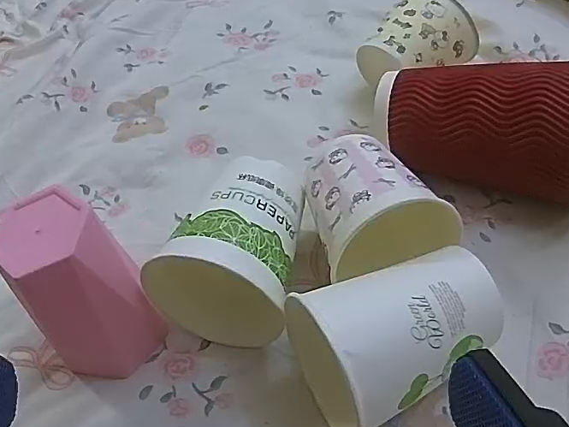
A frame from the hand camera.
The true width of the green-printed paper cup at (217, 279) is 6 centimetres.
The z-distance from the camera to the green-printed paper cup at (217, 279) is 23 centimetres.
